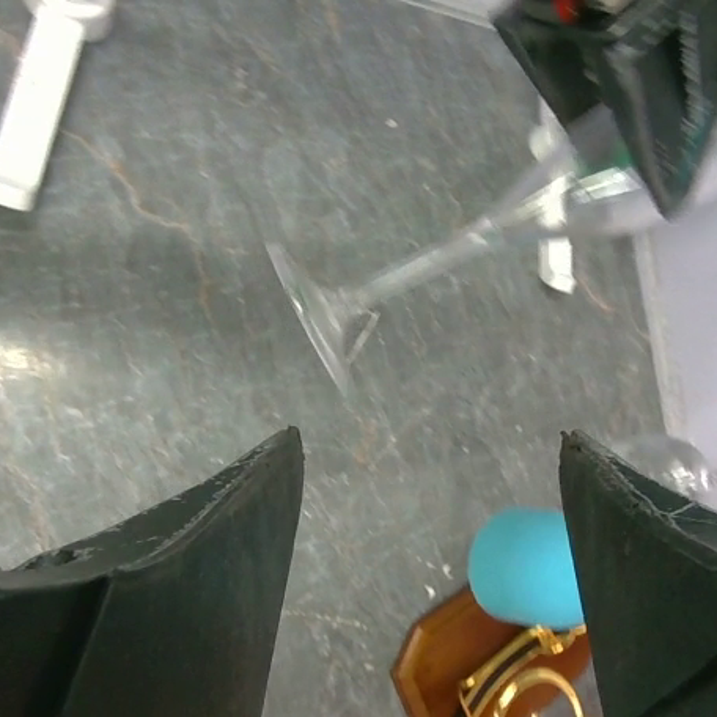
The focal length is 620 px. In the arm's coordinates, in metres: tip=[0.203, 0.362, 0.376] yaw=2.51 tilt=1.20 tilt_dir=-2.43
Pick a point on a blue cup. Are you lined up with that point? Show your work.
Blue cup: pixel (522, 577)
Going straight down, the gripper lands at: (183, 505)
Offset right in the picture ~ 0.186 m
Offset up in the picture ~ -0.047 m
Picture right, in the arm's axes = (cos(yaw), sin(yaw)) = (cos(2.51), sin(2.51)) = (-0.807, 0.590)
Picture up, in the arm's axes = (-sin(yaw), cos(yaw)) = (-0.590, -0.807)
Move = offset right * picture right + offset up * picture up = 0.186 * (-0.807, 0.590) + (-0.047) * (-0.590, -0.807) = (-0.122, 0.148) m
New position = tip + move = (0.203, 0.362) + (-0.122, 0.148) = (0.081, 0.510) m
Length of the move = sqrt((-0.122)**2 + 0.148**2) = 0.192 m
Lined up (within 0.02 m)? 0.192 >= 0.02, so no
